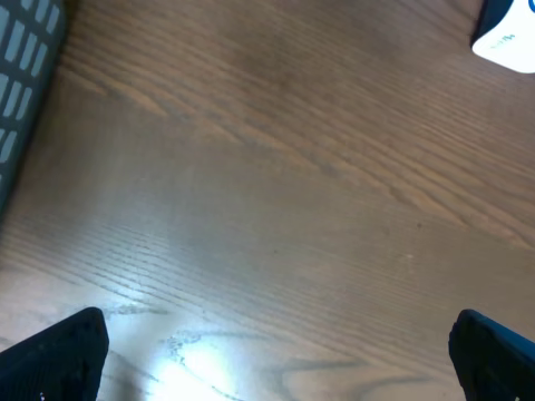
In order to align with the white barcode scanner at 533,31, should the arm translate left or right?
=> Right
Project the fingertip-to-white barcode scanner at 533,31 vector onto the approach axis: how long is it?
=> 318 millimetres
For alignment with the white barcode scanner at 533,31, how much vertical motion in the tool frame does the gripper need?
=> 67 millimetres up
